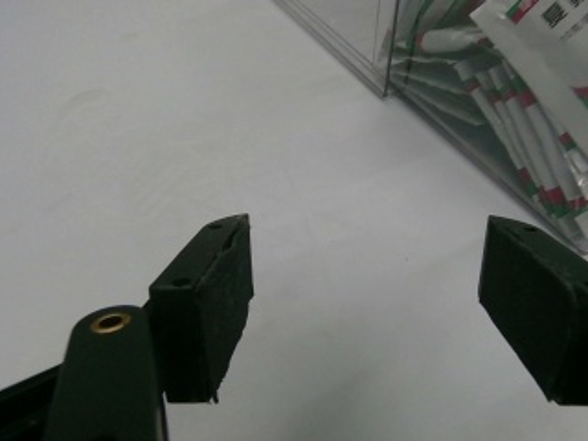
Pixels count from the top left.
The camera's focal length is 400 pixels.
Input: What depth would a depth sensor at the camera report for point (87,291), in cm? Reply in plain English.
Output: Along the camera's viewing axis, point (87,291) is 16.7cm out.
Input: How far back from the lens is point (408,57), in cm? Reply in plain English.
Output: The distance from the camera to point (408,57) is 21.2cm.
Input: If you measured from the camera, would point (531,296) or point (486,342) be closer? Reply in plain English.
Output: Between point (531,296) and point (486,342), the one closer to the camera is point (531,296).
Input: Which object lies further away from the lens, point (214,114) or point (407,307)? Reply in plain English.
Output: Depth comparison of point (214,114) and point (407,307): the farther is point (214,114).
Input: How far back from the lens is point (504,357), in cm? Reply in plain English.
Output: The depth at point (504,357) is 13.9cm.
